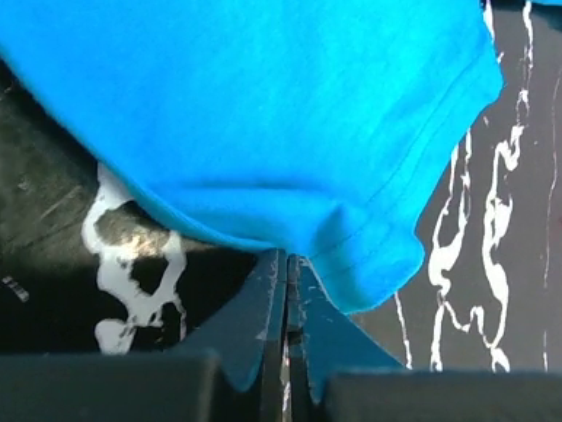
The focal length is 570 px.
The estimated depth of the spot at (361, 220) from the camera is 6.6 in.
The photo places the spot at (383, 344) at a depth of 7.4 in.
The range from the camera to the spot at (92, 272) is 4.7 in.
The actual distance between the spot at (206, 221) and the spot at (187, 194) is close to 0.3 in.
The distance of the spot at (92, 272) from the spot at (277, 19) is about 3.2 in.
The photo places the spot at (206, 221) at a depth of 5.3 in.
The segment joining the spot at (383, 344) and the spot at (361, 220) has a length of 1.9 in.
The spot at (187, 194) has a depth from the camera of 5.2 in.
